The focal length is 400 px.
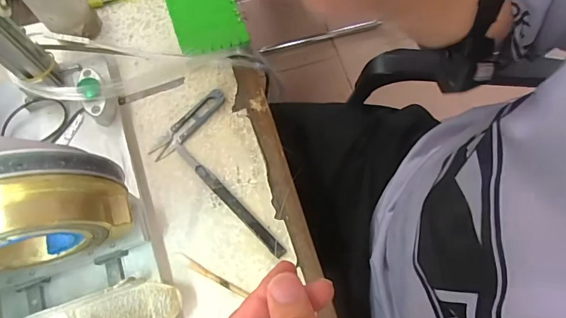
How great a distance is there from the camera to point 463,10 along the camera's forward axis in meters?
0.33

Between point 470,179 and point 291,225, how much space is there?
17.2cm

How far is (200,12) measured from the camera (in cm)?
47.2

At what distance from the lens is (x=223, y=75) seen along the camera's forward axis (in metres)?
0.46

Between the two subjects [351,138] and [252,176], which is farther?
[351,138]

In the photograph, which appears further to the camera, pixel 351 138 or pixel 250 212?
pixel 351 138

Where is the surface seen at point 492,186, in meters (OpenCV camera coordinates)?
(0.163, 0.021, 0.307)

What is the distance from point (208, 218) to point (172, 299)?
85mm

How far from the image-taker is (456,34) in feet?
1.13

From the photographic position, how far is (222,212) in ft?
1.34

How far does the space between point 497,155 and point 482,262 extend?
0.277 feet

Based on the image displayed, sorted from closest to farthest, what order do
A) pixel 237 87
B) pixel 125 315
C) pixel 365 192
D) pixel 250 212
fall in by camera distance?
pixel 125 315 → pixel 250 212 → pixel 237 87 → pixel 365 192

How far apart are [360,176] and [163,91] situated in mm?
272

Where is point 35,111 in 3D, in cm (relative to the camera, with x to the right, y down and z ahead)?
(-26.6, -5.1, 42.5)

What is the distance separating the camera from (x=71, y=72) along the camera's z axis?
0.44m

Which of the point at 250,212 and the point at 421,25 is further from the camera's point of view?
the point at 250,212

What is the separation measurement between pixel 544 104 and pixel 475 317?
6.28 inches

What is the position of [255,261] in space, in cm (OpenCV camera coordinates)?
(-2.7, 10.1, 39.0)

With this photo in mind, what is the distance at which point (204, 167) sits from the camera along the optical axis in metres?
0.42

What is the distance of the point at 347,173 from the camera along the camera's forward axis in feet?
1.75

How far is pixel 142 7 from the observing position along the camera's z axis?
495 mm

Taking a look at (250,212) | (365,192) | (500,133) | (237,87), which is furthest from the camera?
(365,192)

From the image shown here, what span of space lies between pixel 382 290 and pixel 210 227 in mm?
197
